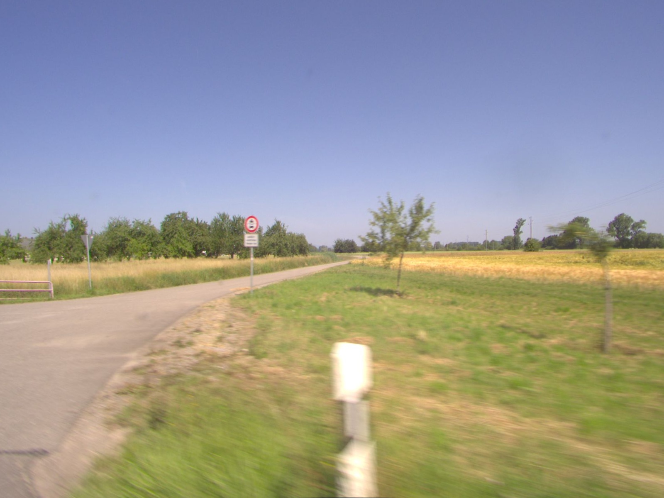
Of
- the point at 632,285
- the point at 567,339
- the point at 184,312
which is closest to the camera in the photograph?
the point at 567,339

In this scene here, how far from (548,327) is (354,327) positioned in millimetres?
6346

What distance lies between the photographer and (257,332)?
8574mm

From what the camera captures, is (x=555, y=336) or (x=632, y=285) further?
(x=632, y=285)

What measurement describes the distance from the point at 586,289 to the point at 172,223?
227ft

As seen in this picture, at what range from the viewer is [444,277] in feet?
95.0

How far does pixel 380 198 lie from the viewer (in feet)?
61.6

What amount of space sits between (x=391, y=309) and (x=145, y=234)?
69018mm

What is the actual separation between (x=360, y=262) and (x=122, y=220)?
167 feet

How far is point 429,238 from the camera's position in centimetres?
1628

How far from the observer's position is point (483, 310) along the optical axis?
51.8ft

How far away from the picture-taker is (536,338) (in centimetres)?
1008

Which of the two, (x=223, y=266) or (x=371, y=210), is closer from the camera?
(x=371, y=210)

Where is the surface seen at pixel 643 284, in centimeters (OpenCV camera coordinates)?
(1483, 160, 1883)

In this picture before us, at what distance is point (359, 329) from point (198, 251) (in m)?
74.3

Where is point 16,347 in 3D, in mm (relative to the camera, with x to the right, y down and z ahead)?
(-5561, 1673, 7372)

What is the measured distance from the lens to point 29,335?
27.9ft

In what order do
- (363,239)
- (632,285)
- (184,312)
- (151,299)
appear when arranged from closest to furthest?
(184,312) → (151,299) → (363,239) → (632,285)

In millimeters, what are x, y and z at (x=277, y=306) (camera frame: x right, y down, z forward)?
(-1618, 1665, 12287)

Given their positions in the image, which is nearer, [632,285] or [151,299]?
[151,299]

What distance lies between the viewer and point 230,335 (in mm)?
8314

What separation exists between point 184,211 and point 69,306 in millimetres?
65790

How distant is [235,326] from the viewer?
9.45 meters
